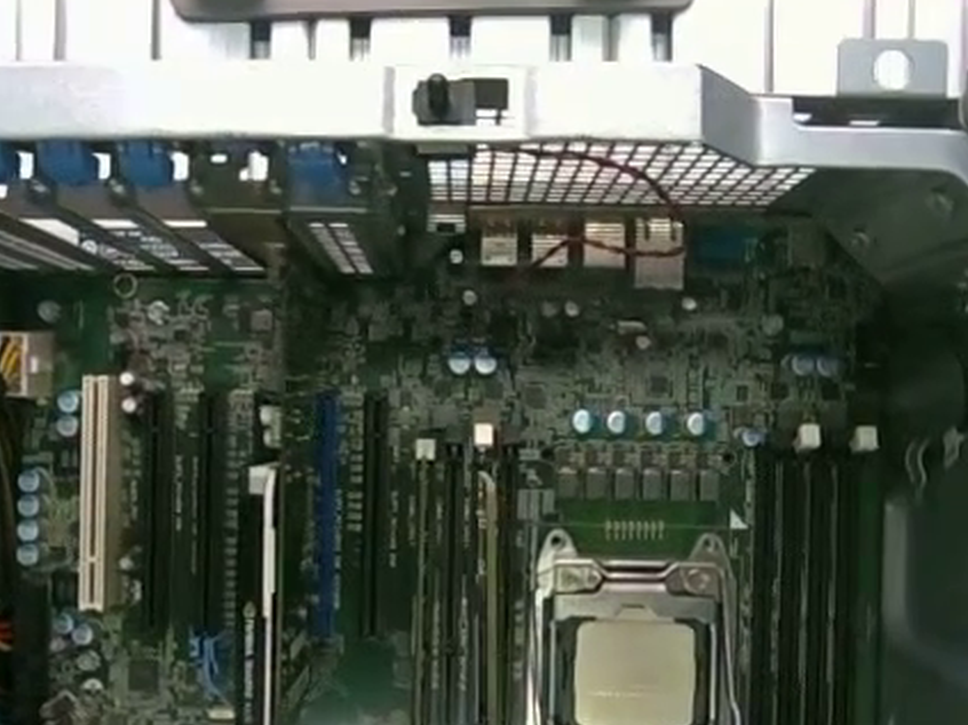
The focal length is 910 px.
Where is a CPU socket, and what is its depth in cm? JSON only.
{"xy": [637, 689], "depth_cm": 32.7}
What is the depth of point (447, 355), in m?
0.34
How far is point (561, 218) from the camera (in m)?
0.31
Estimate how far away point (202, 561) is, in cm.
33.3
